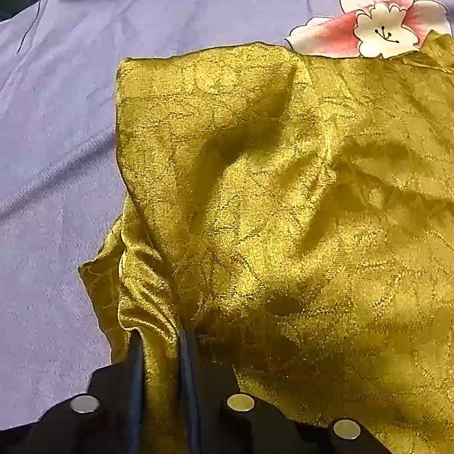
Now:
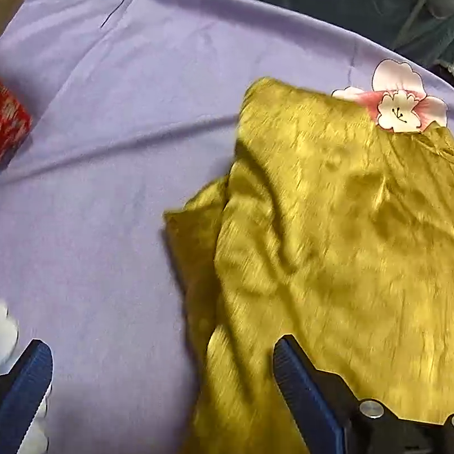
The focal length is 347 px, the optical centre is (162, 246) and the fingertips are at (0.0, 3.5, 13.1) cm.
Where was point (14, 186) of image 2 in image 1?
out of view
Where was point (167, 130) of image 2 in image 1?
[86, 149]
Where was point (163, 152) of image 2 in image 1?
[83, 179]
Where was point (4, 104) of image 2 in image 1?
out of view
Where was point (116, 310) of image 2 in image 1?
[58, 379]
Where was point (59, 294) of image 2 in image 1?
[8, 368]
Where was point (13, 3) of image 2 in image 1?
out of view
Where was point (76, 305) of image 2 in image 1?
[23, 377]
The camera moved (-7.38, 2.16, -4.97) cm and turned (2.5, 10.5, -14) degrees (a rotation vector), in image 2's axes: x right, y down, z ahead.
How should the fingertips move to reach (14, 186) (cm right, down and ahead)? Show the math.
Match in image 1: out of view, so can't triangulate
Estimated depth ≈ 23.2 cm
Right of the camera ≈ -10.7 cm
Down from the camera ≈ -4.3 cm
From the fingertips = (right, down, depth) − fingertips = (-10.7, -4.3, 23.2) − (0.0, 3.5, 13.1) = (-10.7, -7.8, 10.1) cm
Is that point where the fingertips would close? no
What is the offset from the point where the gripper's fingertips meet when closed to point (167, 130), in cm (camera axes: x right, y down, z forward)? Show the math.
Match in image 1: (86, 149)
Lens distortion: small
Corrected for the turn = (86, 149) rotated by (-2.5, -10.5, 14) degrees = (44, 136)
Disparity in x = 44 − 167 = -123 px
Pixels from centre = 44 − 162 = -118 px
Depth = (focal length × move right − pixels from centre × move ahead) / disparity = (347 × (-7.38) − (-118) × (-4.97)) / (-123) = (-2560.86 − 586.46) / (-123) = -3147.32 / (-123) = 25.6 cm
Right of the camera ≈ 0.4 cm
Down from the camera ≈ -8.9 cm
From the fingertips = (right, down, depth) − fingertips = (0.4, -8.9, 25.6) − (0.0, 3.5, 13.1) = (0.4, -12.4, 12.5) cm
Is that point where the fingertips would close? no
